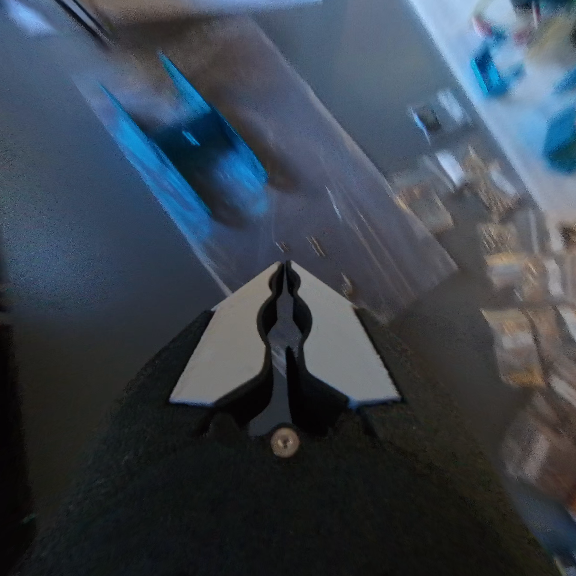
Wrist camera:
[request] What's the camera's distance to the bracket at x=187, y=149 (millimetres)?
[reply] 203
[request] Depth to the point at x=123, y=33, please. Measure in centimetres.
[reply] 22.3
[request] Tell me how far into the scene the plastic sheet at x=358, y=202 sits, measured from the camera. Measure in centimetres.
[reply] 21.3
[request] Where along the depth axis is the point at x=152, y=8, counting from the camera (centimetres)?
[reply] 23.1
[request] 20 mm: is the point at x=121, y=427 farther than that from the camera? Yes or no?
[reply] yes
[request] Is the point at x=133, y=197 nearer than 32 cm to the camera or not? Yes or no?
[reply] yes
